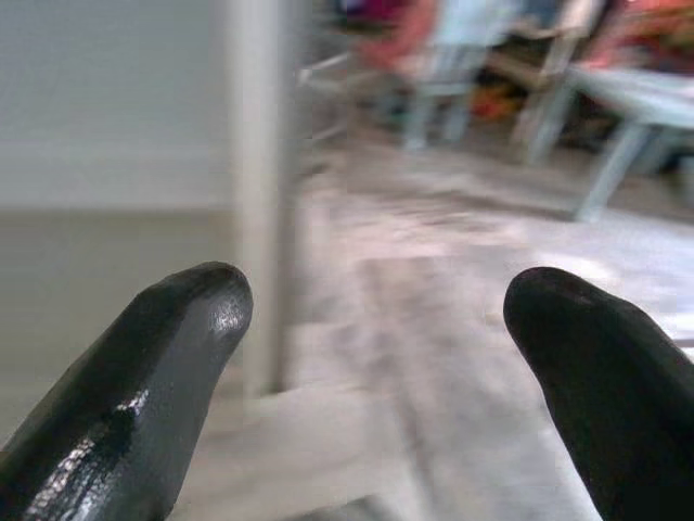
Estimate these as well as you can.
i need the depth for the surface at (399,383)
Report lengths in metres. approx. 0.972 m
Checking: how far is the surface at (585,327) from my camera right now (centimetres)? approx. 7.8 cm
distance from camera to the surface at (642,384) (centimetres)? approx. 6.4 cm
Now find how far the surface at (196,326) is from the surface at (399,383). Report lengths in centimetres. approx. 94.4 cm
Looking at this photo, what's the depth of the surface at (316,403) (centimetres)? approx. 90.6 cm
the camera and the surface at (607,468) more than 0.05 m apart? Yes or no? yes
